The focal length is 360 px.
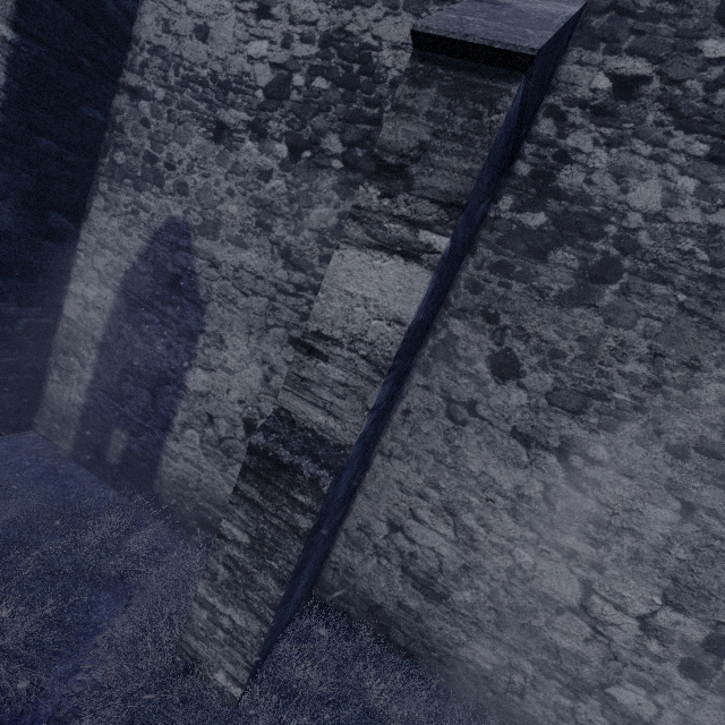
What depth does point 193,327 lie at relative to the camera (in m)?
3.94

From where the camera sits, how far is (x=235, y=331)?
12.4ft

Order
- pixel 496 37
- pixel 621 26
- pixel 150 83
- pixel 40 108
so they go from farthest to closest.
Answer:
1. pixel 150 83
2. pixel 40 108
3. pixel 621 26
4. pixel 496 37

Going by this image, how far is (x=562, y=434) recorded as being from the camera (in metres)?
2.92

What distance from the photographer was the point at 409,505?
335cm

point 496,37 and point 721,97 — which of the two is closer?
point 496,37

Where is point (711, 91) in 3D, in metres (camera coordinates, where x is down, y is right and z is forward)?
(-1.86, 2.40, 2.48)

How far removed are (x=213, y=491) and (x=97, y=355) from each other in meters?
2.21

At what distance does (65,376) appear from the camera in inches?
181

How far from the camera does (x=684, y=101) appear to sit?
8.31ft

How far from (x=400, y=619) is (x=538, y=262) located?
345 cm

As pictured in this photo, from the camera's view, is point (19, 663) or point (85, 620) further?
point (85, 620)

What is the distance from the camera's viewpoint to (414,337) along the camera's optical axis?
8.28 ft

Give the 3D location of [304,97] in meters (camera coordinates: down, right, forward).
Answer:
(-2.46, -0.54, 3.38)

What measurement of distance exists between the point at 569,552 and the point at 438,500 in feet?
3.58

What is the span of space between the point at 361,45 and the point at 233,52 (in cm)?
134

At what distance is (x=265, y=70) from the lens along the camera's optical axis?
3.47 m

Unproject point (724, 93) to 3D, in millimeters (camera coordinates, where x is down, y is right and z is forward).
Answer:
(-1831, 2463, 2467)

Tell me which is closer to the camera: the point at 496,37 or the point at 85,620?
the point at 496,37

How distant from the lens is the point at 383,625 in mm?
3510

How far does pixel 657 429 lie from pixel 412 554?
2259 mm

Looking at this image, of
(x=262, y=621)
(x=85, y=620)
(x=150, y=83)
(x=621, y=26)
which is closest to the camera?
(x=262, y=621)

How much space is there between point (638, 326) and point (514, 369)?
913mm
